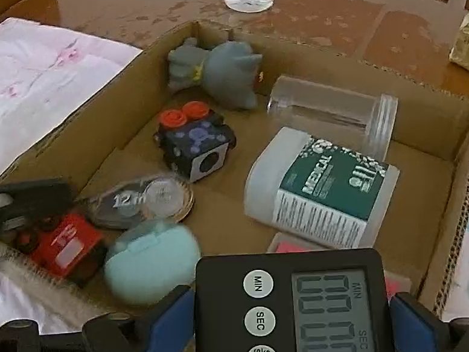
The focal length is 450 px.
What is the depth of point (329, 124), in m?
0.311
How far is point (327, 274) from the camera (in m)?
0.139
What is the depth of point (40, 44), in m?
0.430
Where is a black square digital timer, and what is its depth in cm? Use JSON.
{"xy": [280, 322], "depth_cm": 13.0}
